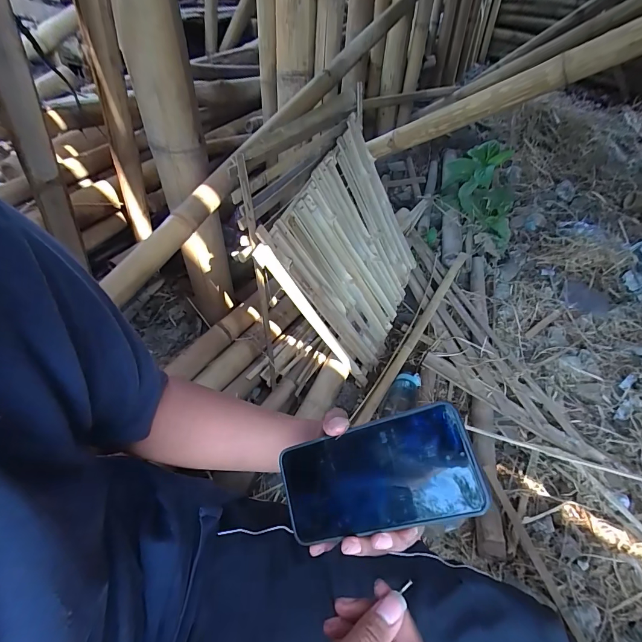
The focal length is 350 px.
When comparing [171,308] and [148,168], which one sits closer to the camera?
[148,168]

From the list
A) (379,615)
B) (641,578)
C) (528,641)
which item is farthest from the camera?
(641,578)

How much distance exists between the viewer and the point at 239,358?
0.896 metres

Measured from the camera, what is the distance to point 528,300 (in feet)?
3.952

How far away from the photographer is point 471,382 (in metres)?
0.910

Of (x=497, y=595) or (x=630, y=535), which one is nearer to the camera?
(x=497, y=595)

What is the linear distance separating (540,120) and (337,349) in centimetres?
196.3

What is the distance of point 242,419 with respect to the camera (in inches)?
15.32

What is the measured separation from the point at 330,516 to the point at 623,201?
2180mm

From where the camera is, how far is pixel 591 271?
1.287m

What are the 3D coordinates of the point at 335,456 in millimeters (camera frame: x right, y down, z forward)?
(12, 110, 281)

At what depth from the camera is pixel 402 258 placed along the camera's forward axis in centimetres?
109.0

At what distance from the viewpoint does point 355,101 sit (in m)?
0.863

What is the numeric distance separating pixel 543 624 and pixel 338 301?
0.649 m

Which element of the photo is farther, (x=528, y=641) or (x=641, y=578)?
(x=641, y=578)

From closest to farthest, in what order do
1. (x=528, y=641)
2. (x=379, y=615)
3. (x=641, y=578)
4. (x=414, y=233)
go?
1. (x=379, y=615)
2. (x=528, y=641)
3. (x=641, y=578)
4. (x=414, y=233)

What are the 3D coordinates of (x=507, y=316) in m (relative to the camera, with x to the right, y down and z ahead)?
(0.629, -0.015, 1.154)

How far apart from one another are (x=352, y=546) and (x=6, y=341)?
0.833 ft

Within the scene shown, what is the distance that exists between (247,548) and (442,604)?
0.675 feet

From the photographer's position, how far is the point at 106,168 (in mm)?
839

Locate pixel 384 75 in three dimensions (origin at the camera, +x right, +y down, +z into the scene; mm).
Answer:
(279, -1076, 1556)

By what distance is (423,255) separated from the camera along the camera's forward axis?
1.242 m

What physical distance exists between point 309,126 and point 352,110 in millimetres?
181
